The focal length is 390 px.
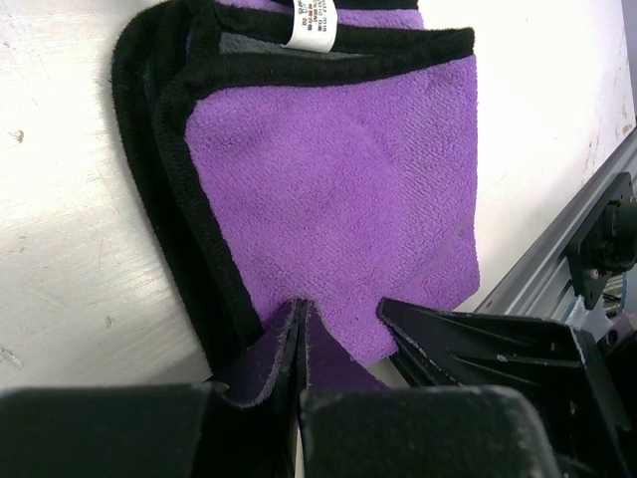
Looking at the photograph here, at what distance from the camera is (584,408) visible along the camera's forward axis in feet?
0.436

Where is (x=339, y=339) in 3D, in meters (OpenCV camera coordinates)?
(0.006, 0.038, 0.154)

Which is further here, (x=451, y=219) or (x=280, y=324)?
(x=451, y=219)

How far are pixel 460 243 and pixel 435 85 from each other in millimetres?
77

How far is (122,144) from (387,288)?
116 mm

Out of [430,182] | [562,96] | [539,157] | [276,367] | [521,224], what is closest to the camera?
[276,367]

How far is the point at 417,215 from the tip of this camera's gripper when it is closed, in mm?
69

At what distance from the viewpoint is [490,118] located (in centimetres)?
26.3

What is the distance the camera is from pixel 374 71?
0.516 ft

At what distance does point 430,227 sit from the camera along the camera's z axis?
181 millimetres

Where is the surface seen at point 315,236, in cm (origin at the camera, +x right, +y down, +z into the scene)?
(-0.4, -0.2, 14.8)

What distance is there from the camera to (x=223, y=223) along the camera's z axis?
4.92 inches

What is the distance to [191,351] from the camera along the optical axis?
0.423 ft

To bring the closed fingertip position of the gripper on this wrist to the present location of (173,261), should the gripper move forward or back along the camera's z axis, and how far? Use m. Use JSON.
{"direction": "back", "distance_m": 0.027}

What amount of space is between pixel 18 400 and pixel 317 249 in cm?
11.9

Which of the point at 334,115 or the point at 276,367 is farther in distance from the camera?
the point at 334,115

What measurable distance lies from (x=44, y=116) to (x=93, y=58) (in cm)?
2.3

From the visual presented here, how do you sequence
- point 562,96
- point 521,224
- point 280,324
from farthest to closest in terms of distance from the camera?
point 562,96 → point 521,224 → point 280,324

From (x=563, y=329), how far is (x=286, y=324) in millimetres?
123

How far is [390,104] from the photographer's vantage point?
0.167 m

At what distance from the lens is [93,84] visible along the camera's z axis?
0.112 meters

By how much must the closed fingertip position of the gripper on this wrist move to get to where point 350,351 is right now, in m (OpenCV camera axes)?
(0.019, 0.019, 0.007)

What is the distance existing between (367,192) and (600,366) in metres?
0.110

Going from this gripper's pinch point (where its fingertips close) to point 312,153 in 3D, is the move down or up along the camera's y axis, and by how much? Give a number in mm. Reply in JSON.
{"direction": "up", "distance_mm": 57}

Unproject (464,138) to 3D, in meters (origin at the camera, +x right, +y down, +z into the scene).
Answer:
(0.065, -0.048, 0.180)

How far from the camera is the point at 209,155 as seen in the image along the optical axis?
120 millimetres

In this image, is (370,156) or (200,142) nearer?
(200,142)
